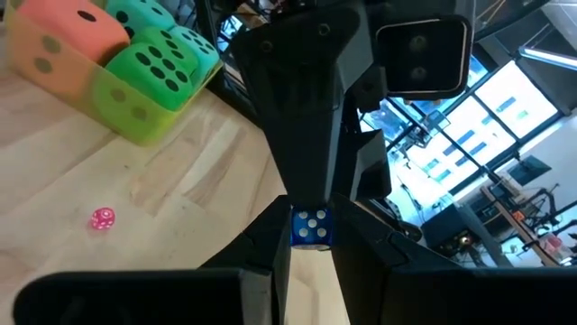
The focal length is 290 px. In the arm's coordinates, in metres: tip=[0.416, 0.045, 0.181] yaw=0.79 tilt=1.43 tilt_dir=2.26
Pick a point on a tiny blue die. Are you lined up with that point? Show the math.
Tiny blue die: pixel (311, 228)
Where the gripper would land, going straight down: below the picture
Error right in the picture ≈ -0.003 m
Error up in the picture ≈ -0.011 m (as if seen from straight overhead; perspective puts the point's pixel above the landing spot)
Picture right, in the arm's axes = (cos(yaw), sin(yaw)) = (cos(0.79), sin(0.79)) = (0.704, 0.710)
Picture up, in the arm's axes = (-sin(yaw), cos(yaw)) = (-0.710, 0.704)
Move = error right * picture right + error up * picture up = -0.003 * (0.704, 0.710) + (-0.011) * (-0.710, 0.704) = (0.006, -0.010) m
Goal = tip + move = (0.416, 0.045) + (0.006, -0.010) = (0.422, 0.035) m
Distance to move = sqrt(0.006^2 + (-0.010)^2) = 0.012 m
Lined up (within 0.02 m)? 0.012 < 0.02, so yes
